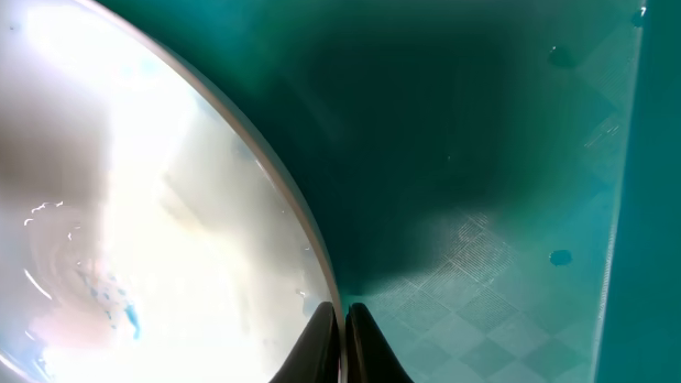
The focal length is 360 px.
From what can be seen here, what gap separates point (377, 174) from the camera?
90 millimetres

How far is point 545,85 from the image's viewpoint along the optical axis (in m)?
0.075

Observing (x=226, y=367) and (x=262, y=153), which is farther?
(x=226, y=367)

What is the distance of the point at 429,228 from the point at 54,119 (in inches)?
4.28

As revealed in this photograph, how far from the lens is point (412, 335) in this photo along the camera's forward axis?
107 mm

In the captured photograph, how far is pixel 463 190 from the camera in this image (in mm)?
87

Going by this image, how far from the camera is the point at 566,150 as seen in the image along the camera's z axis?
7.9cm

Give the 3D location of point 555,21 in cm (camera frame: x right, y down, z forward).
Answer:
(4.3, -3.4, 7.0)

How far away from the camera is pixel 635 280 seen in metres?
0.087

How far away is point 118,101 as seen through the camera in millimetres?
94

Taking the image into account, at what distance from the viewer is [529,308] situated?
0.315 feet

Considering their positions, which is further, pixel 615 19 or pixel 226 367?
pixel 226 367

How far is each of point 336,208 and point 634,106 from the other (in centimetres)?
7.0

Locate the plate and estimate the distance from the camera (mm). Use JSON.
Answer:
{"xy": [135, 215], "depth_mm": 107}

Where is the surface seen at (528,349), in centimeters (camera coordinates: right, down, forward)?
(5.4, 4.5, 10.1)

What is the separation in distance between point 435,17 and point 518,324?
0.083m

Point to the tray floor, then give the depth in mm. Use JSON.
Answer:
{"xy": [498, 160], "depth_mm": 83}
